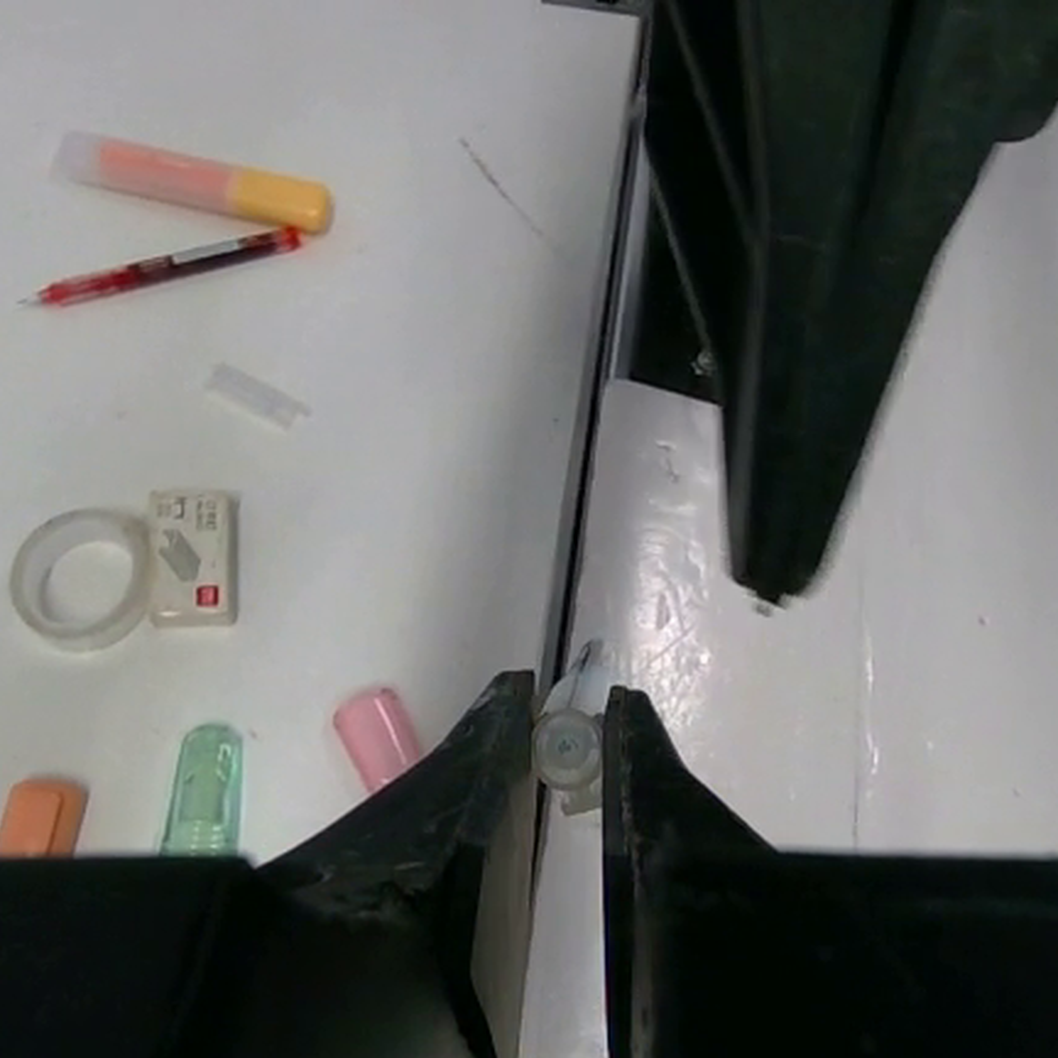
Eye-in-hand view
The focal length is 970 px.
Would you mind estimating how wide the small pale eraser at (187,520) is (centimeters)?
3.1cm.
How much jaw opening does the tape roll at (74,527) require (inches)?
2.0in.
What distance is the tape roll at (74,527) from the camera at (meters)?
0.371m.
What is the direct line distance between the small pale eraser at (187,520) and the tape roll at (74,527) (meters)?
0.041m.
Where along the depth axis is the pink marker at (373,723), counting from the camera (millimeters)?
385mm.
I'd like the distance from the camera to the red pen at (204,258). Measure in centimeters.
43.5cm.
